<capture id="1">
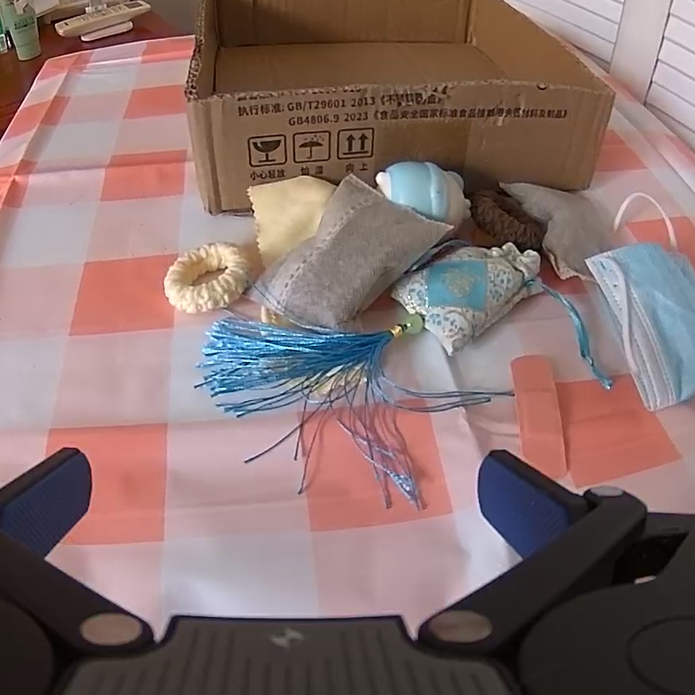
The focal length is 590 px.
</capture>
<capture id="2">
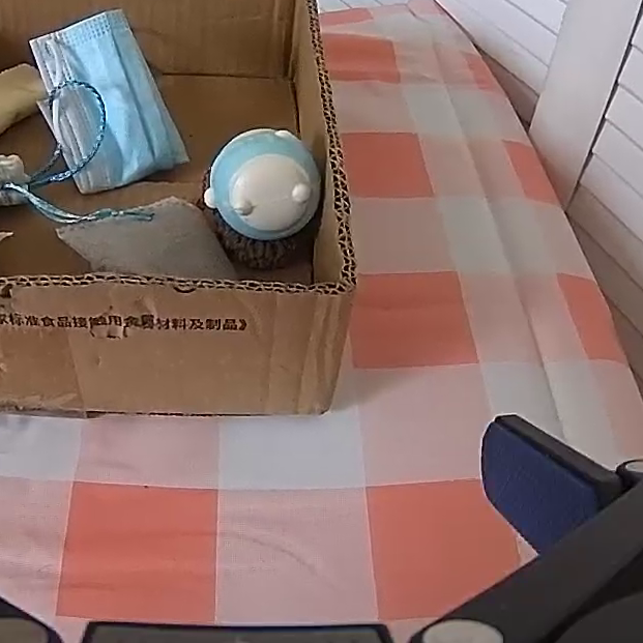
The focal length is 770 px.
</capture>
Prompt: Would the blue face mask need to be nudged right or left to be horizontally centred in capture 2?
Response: Right.

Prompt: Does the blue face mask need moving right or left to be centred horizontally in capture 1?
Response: Left.

